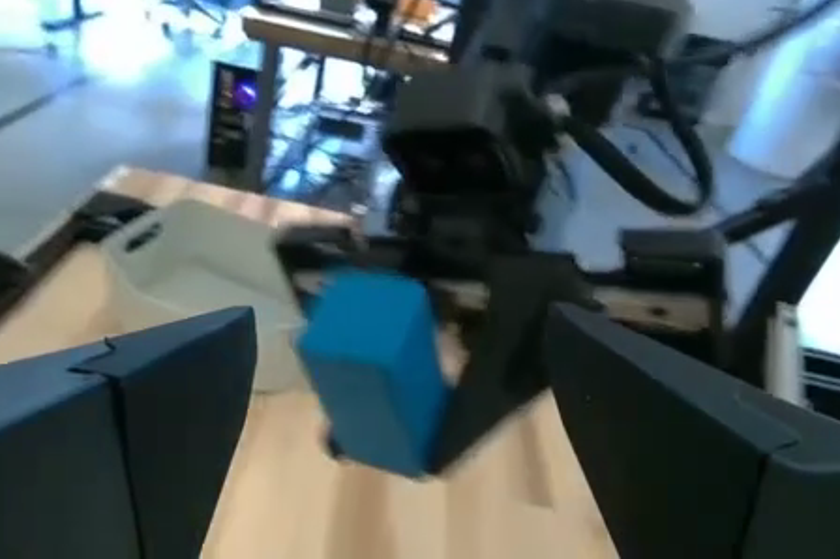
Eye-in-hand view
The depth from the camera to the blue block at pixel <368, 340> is 16.7 cm.
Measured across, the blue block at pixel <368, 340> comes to 3.8 cm.
